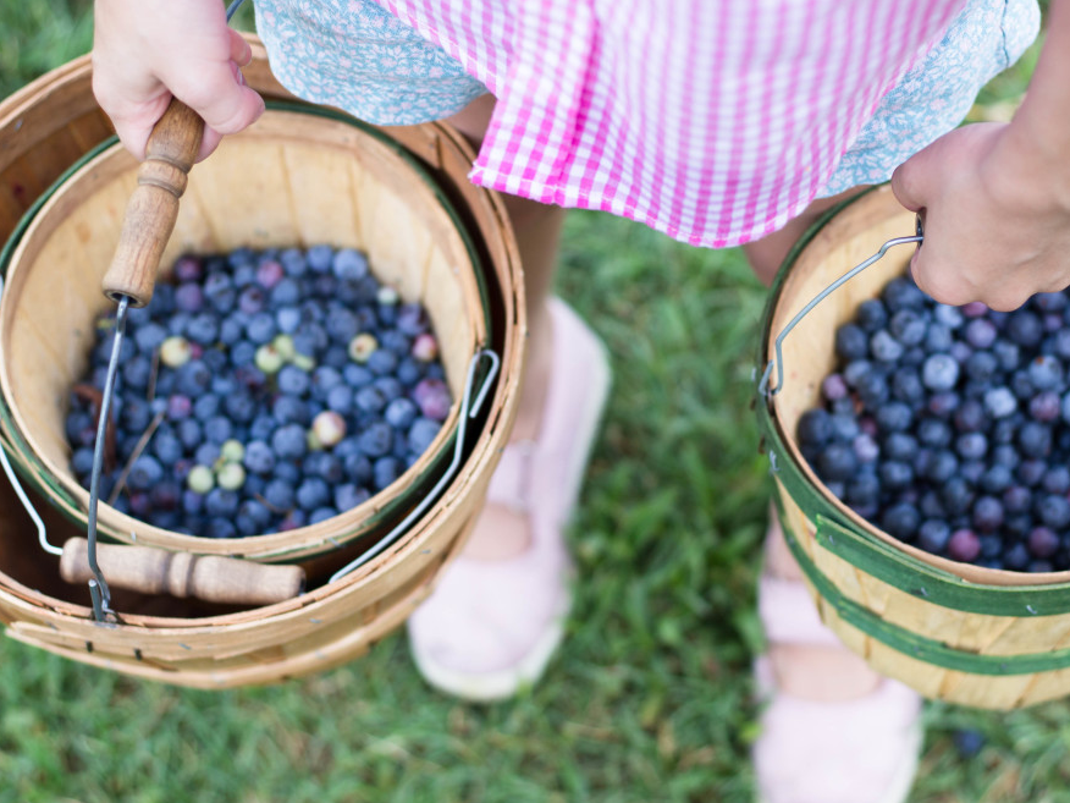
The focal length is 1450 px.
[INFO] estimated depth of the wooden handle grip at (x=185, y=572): 51 cm
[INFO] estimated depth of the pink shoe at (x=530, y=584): 76 cm
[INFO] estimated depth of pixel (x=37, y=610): 51 cm
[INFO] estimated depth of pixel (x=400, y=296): 67 cm
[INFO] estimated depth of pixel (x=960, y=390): 64 cm
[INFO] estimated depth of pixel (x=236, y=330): 67 cm
